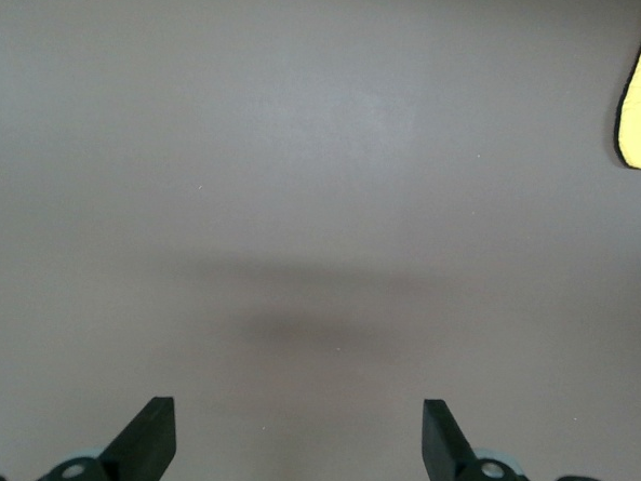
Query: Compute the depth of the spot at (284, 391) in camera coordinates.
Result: 60.0cm
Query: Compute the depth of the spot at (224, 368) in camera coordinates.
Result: 59.7cm
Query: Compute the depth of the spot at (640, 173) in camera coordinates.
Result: 54.6cm
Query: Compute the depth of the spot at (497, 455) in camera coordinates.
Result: 60.6cm
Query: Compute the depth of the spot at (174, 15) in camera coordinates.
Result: 53.3cm
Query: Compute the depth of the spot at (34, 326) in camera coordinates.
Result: 59.6cm
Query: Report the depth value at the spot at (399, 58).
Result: 53.3cm
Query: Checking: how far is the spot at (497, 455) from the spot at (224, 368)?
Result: 42.3cm
